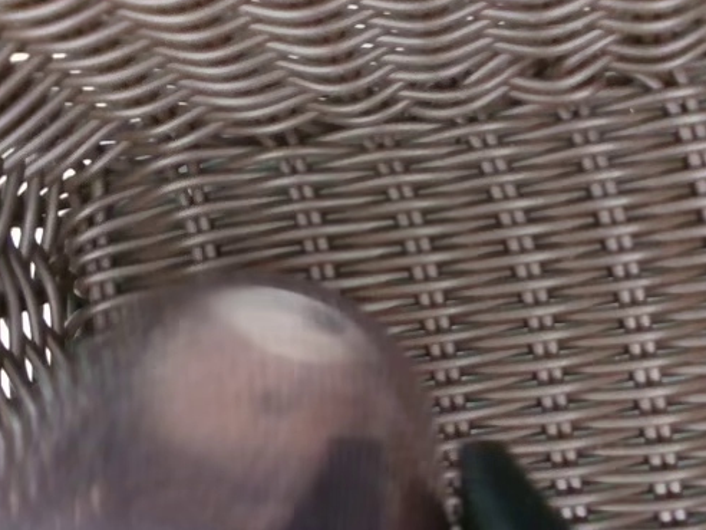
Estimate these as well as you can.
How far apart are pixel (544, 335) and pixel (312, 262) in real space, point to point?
70 millimetres

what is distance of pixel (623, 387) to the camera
243 millimetres

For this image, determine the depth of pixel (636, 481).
241 millimetres

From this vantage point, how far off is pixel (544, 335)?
246 millimetres

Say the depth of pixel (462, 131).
247 millimetres

